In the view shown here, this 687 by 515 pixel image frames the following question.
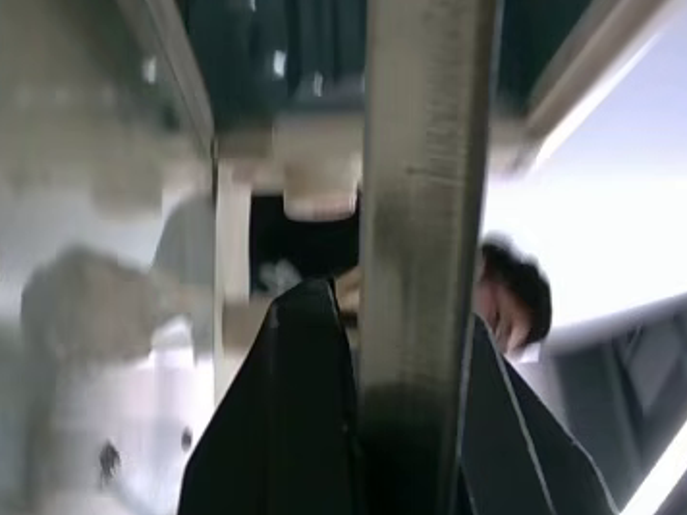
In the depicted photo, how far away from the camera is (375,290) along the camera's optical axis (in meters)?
0.06

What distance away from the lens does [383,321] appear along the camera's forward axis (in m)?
0.06

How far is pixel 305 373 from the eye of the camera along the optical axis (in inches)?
2.81

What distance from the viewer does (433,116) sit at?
0.06 metres

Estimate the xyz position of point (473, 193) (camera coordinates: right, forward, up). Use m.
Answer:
(0.010, 0.059, 0.005)

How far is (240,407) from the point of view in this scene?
0.236 feet

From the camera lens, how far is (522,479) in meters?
0.06

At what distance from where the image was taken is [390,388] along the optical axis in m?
0.06

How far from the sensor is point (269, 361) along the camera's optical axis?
0.243ft

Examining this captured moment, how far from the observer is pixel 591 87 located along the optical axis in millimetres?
321
